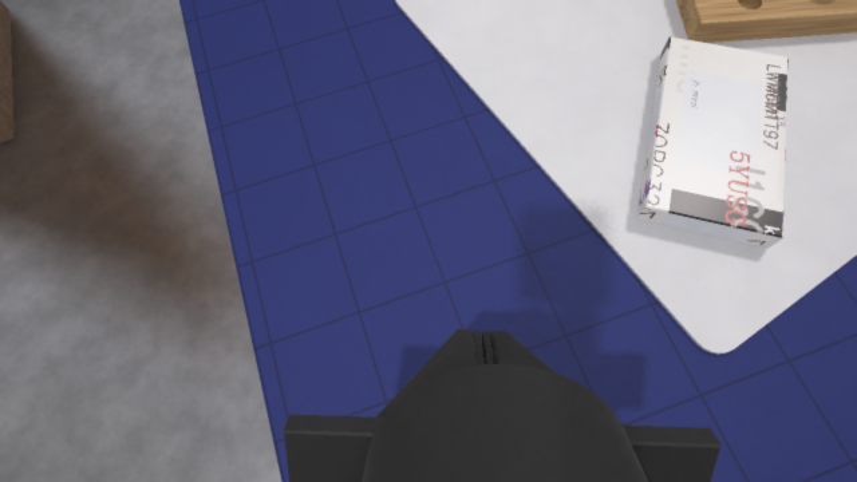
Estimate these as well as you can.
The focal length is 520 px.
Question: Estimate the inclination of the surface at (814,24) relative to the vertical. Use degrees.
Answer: 0

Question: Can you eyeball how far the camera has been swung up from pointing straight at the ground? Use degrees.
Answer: 23

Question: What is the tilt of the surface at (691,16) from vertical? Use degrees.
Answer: 1

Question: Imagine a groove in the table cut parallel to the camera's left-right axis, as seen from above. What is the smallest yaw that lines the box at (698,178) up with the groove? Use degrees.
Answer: 74

